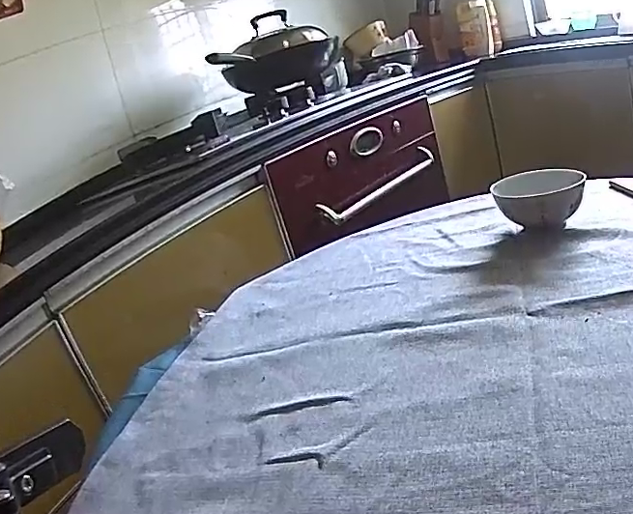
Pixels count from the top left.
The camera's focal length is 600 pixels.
Q: Compute the depth of the spot at x=521, y=223 in camera coordinates.
A: 0.685m
Q: Tell me how far into the scene the spot at x=59, y=145 sits, measured from the camera.
A: 1.285m
Q: Looking at this photo, would you say the spot at x=584, y=316 is nearer to the camera than the spot at x=502, y=25? (Y/N)
A: Y
Q: How far off is the spot at x=525, y=125 from whoever took this picture?
A: 1.654m
Q: Which one is farther, camera-wise: the spot at x=595, y=379 or the spot at x=516, y=314?
A: the spot at x=516, y=314
